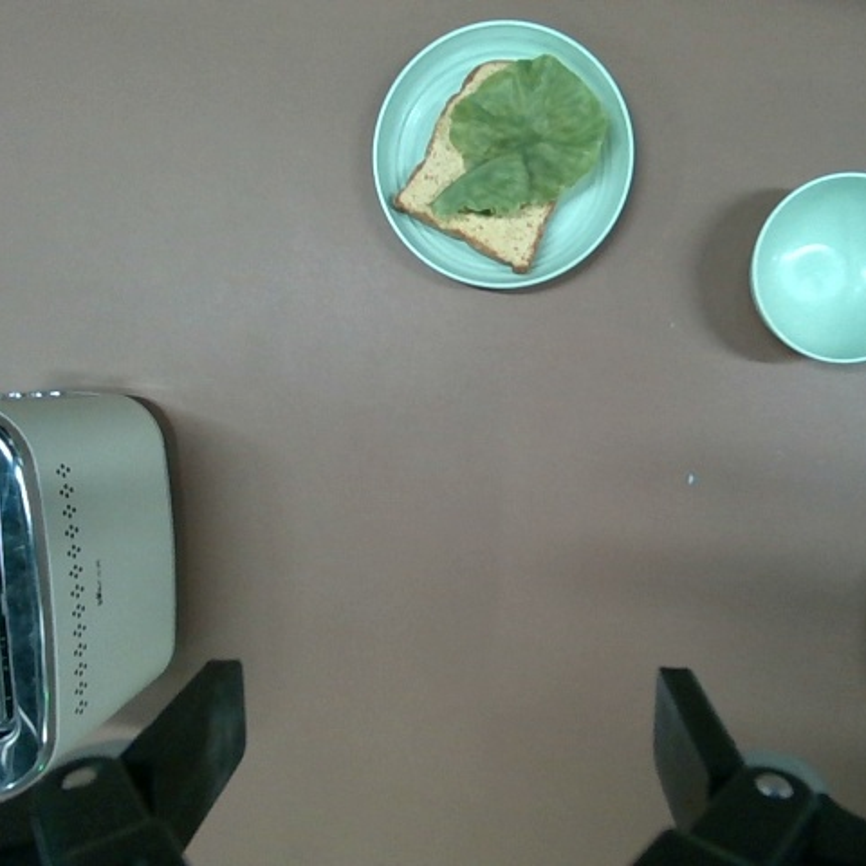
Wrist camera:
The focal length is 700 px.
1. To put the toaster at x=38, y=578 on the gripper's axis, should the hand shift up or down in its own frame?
Down.
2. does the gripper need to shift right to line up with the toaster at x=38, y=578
Nope.
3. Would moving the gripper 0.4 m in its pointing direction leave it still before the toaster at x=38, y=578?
Nope.
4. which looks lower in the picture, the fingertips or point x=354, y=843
Point x=354, y=843.
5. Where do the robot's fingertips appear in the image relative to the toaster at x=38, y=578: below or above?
Below.
